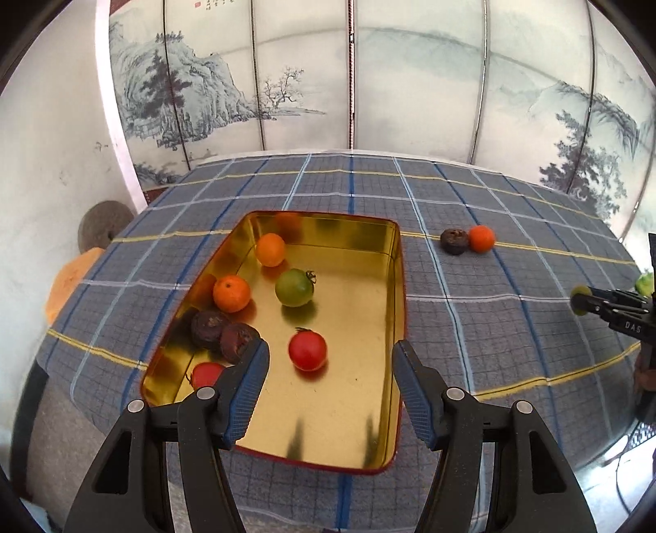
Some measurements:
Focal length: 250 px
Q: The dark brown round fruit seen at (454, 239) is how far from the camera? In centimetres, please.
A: 29 cm
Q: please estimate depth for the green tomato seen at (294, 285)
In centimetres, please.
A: 22 cm
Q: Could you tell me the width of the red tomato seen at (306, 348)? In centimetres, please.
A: 3 cm
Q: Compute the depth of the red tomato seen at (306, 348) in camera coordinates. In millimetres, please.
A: 183 mm
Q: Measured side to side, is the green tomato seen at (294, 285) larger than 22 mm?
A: yes
